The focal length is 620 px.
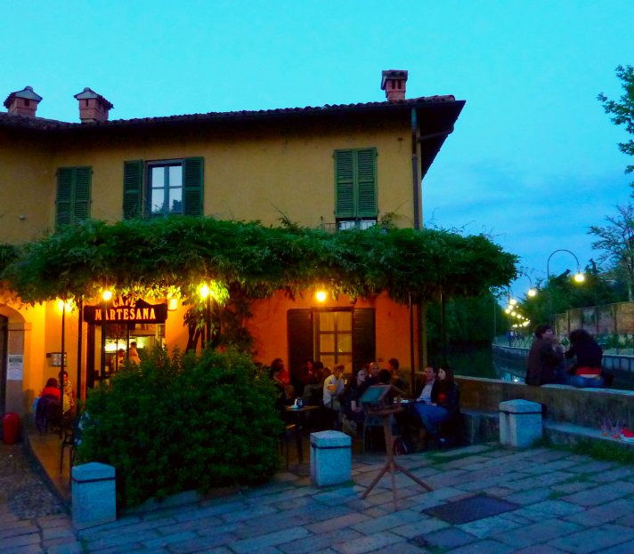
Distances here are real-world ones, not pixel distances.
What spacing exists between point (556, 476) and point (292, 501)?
8.04 feet

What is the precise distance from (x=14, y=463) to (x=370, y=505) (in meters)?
6.01

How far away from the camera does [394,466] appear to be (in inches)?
223

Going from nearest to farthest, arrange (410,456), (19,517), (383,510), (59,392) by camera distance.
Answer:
(383,510)
(19,517)
(410,456)
(59,392)

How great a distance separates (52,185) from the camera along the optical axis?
40.9ft

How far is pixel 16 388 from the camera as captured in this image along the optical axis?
37.2ft

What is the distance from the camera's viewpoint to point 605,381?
8281 mm

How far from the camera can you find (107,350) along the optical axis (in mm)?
12445

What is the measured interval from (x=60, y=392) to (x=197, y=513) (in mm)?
5718

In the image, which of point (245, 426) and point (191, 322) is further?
point (191, 322)

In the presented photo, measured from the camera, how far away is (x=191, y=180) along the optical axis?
476 inches

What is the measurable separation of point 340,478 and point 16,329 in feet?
25.3

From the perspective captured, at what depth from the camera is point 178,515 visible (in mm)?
5750

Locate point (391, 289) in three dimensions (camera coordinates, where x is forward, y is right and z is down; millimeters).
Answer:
(9250, 1102, 185)

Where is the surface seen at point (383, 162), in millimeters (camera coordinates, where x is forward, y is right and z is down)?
(11922, 1267, -2193)

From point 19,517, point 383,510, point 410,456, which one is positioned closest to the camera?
point 383,510

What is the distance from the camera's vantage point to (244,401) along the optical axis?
6547mm

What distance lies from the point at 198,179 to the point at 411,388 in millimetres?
5638

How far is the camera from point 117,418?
603 centimetres

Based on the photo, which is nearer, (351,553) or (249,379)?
(351,553)

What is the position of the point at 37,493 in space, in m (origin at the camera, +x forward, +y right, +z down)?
(7.20, -3.22, 2.51)

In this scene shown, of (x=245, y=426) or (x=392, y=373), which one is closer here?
(x=245, y=426)

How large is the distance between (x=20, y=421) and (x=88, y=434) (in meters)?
5.78
